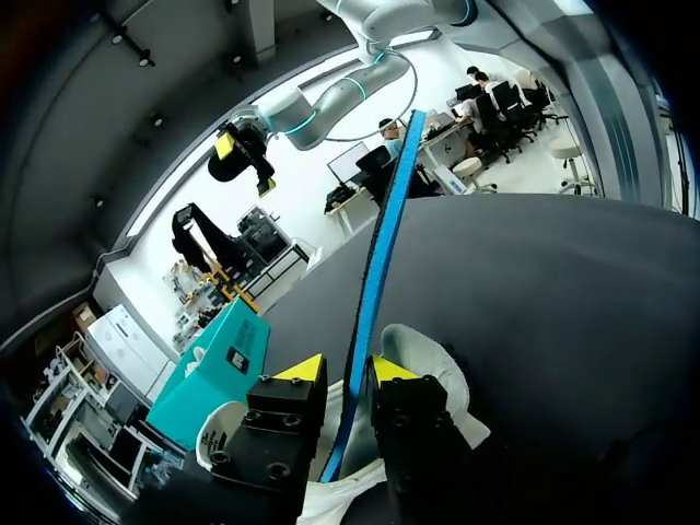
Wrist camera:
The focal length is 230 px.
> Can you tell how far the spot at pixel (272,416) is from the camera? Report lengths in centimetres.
About 6.6 cm
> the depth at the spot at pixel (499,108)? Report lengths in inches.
About 83.9 in
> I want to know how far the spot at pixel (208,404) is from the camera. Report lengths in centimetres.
About 31.4 cm
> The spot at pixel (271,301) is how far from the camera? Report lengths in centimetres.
About 316.4 cm
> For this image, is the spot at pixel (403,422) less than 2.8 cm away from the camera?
No
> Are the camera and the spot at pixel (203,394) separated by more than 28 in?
No
